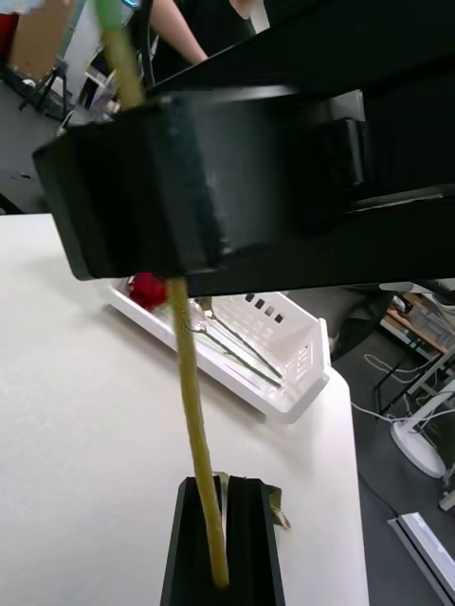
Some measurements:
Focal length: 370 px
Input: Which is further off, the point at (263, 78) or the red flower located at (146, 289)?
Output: the red flower located at (146, 289)
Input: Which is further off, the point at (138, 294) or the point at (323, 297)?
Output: the point at (323, 297)
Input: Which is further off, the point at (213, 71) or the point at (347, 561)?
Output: the point at (347, 561)
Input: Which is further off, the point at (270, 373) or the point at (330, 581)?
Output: the point at (270, 373)
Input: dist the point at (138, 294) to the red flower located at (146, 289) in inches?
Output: 0.7 in
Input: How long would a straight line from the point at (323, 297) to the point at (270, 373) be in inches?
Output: 56.5 in
